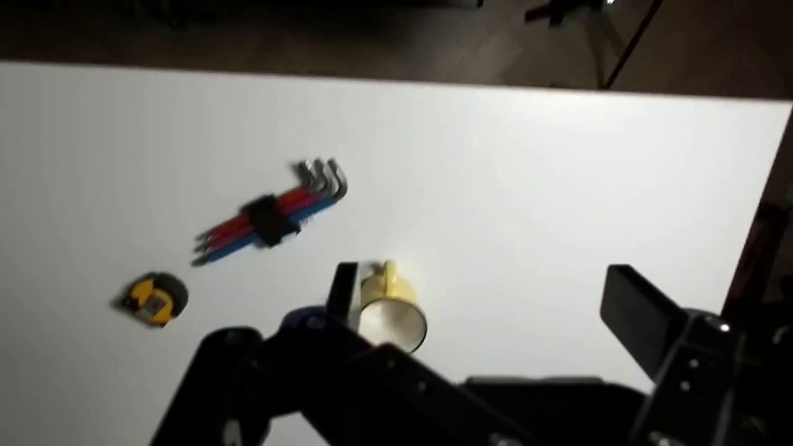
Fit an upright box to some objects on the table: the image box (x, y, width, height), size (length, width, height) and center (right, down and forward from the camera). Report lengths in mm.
hex key set: [194, 159, 154, 106]; [233, 64, 31]; [-167, -7, 593] mm

